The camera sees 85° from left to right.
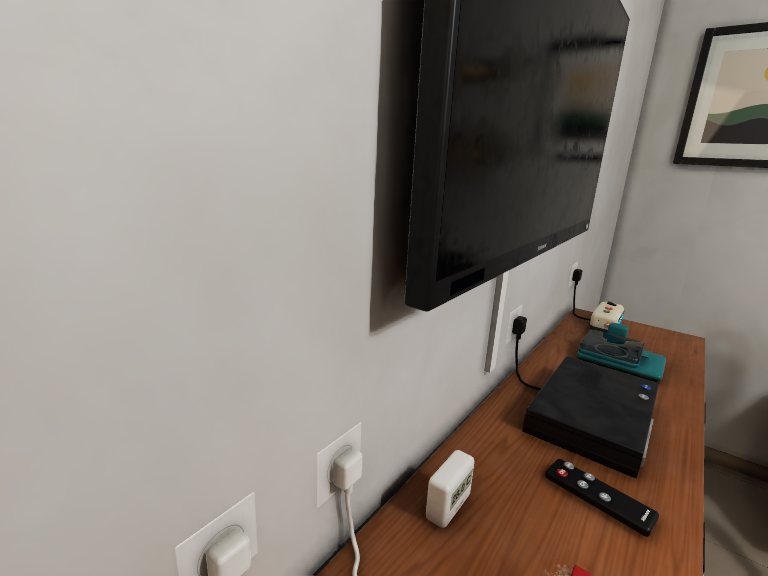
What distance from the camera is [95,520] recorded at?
0.300 meters

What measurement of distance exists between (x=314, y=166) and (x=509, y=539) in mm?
567

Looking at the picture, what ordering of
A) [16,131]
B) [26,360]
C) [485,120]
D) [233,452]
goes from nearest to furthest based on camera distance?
[16,131] < [26,360] < [233,452] < [485,120]

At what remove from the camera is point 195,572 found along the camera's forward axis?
1.258 ft

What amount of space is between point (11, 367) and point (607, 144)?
1.659 metres

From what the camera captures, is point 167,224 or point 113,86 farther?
point 167,224

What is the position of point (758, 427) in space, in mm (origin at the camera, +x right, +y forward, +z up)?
(1677, 1877, -625)

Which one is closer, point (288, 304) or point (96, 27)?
point (96, 27)

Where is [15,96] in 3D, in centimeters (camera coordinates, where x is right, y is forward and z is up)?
(-19.1, 21.7, 9.9)

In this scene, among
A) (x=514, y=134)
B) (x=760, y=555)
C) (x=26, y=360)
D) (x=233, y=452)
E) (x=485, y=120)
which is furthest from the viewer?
(x=760, y=555)

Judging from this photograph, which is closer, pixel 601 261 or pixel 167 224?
pixel 167 224

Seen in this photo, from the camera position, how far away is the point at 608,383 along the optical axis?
92.1 centimetres

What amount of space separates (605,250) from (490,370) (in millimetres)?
1358

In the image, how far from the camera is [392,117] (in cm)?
47.0

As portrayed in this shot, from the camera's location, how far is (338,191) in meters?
0.426

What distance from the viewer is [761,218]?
1.719 metres

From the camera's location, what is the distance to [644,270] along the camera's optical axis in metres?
2.008

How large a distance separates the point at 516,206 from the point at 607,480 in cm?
49.3

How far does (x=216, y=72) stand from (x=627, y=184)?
6.969ft

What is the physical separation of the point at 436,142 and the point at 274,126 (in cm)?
16.5

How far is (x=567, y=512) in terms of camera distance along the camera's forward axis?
0.645 m

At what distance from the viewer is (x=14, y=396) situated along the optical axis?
9.65 inches

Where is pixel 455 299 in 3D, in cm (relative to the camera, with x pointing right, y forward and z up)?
(12.2, 71.5, -2.0)
